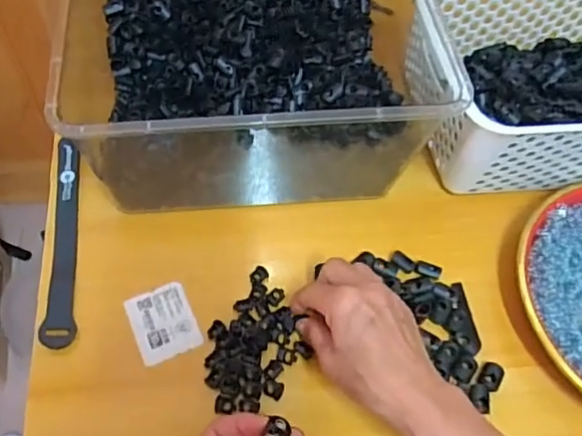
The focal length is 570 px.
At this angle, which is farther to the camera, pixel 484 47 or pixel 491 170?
pixel 484 47

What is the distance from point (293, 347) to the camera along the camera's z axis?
1.472 feet

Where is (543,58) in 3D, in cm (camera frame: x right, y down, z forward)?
(25.3, -16.2, 59.5)

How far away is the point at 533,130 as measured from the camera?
1.474 feet

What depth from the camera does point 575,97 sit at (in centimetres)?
55.6

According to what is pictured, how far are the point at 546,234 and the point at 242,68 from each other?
307 millimetres

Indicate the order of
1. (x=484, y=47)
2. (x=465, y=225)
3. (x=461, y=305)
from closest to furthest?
1. (x=461, y=305)
2. (x=465, y=225)
3. (x=484, y=47)

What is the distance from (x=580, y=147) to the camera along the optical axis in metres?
0.48

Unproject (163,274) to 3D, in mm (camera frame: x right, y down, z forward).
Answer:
(-124, 55, 542)

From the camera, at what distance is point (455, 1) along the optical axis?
1.863ft

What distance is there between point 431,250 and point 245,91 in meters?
0.23

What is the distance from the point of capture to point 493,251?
0.51 meters

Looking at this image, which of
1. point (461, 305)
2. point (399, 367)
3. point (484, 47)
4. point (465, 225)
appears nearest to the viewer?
point (399, 367)

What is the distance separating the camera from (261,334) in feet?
1.47

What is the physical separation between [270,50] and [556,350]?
35.4 cm

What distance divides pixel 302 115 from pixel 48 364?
0.27m

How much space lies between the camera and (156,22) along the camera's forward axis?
54.0cm

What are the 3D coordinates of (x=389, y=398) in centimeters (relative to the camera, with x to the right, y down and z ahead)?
(5.9, 11.0, 36.0)

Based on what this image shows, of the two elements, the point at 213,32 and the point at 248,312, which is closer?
the point at 248,312

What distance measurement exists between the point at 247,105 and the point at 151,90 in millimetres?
101

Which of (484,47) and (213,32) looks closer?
(213,32)

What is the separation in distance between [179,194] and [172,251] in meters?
0.09

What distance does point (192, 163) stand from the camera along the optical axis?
464 millimetres
